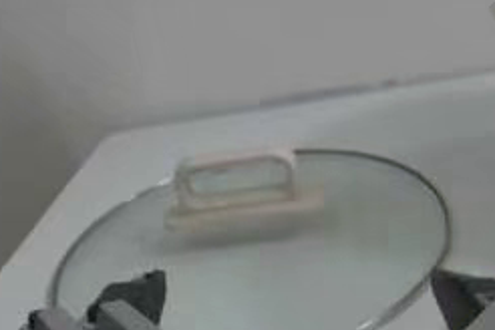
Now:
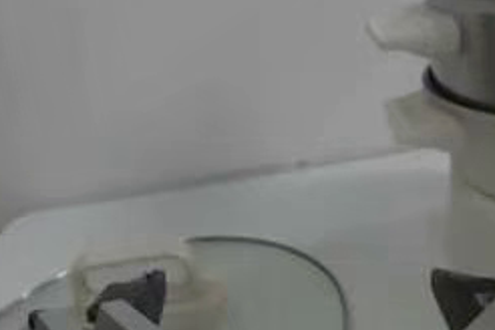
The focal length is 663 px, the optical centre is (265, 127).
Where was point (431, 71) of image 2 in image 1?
out of view
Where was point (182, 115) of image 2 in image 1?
[270, 37]
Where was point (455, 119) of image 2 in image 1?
out of view
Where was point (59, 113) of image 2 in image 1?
[149, 35]
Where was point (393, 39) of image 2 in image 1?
out of view
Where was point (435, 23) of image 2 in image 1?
out of view
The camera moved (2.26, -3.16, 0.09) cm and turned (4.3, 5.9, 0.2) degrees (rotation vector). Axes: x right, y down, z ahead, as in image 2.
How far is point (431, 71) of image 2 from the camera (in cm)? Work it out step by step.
In image 1: out of view, so can't triangulate
Depth ≈ 45.4 cm
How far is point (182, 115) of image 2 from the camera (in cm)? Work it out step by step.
In image 1: (270, 37)
Lens distortion: small
Corrected for the turn = (270, 37) rotated by (-4.3, -5.9, -0.2) degrees = (201, 87)
Disparity in y = 87 - 115 = -28 px
Pixels from centre = 87 - 127 = -40 px
Depth = (focal length * move down - pixels from centre * move ahead) / disparity = (663 * (-3.16) - (-40) * 0.09) / (-28) = (-2095.08 - (-3.6)) / (-28) = -2091.48 / (-28) = 74.7 cm
